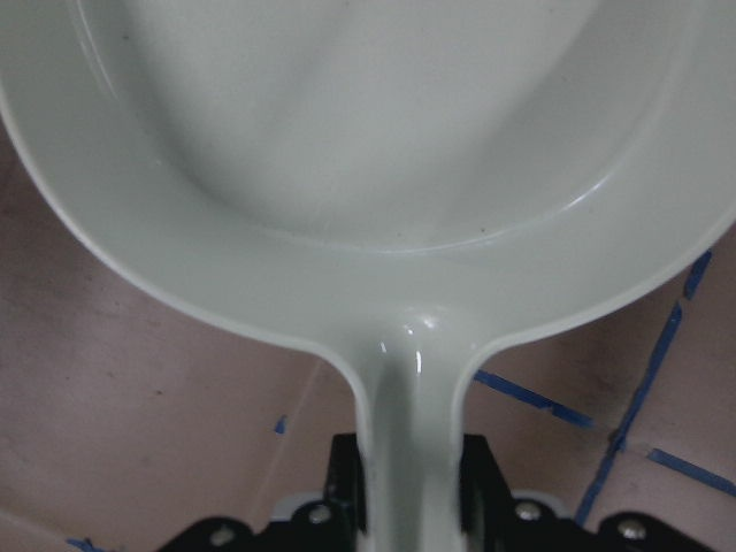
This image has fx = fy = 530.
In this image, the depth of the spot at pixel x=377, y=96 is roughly 0.188 meters.
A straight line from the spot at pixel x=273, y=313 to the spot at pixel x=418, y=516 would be 0.069 meters long.
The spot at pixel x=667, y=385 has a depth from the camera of 0.409 meters.
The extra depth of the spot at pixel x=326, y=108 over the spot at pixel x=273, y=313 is 0.031 meters.
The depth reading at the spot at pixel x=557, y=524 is 0.109 meters.
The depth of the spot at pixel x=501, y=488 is 0.126 meters.
